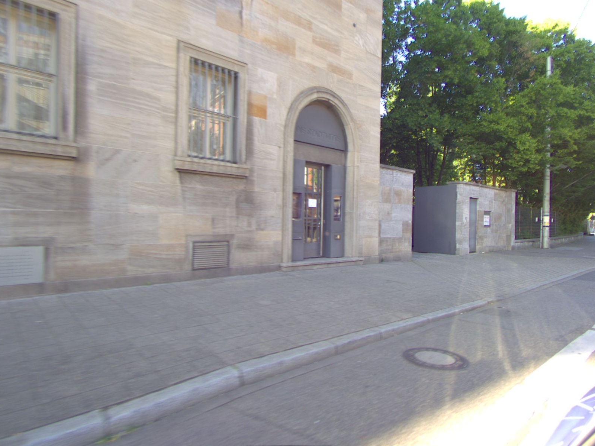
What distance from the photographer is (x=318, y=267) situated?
31.1 feet

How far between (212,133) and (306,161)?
2.93m

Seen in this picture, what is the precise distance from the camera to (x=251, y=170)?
833cm

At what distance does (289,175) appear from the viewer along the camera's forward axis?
8982mm

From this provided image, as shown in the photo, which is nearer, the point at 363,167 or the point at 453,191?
the point at 363,167

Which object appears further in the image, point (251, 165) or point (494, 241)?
point (494, 241)

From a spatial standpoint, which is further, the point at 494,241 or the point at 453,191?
the point at 494,241

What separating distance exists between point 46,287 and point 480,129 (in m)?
18.5

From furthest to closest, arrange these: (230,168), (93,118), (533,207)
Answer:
(533,207) > (230,168) > (93,118)

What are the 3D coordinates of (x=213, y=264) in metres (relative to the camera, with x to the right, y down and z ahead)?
(-1.76, 0.83, 7.71)

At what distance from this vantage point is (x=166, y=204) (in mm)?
6999

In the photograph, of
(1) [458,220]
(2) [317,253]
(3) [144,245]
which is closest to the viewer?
(3) [144,245]

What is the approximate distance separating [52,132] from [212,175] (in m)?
2.86

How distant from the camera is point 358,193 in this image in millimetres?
10696

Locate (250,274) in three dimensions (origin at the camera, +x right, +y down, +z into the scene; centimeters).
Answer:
(-103, 107, 796)

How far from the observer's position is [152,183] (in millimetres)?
6836

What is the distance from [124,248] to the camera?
652 centimetres

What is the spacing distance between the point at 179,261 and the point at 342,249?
505cm

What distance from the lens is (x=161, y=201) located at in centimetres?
694

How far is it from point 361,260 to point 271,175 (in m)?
3.84

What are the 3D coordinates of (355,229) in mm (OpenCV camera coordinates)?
(1665, 195, 10702)

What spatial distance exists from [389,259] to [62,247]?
933cm

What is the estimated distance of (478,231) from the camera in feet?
57.1
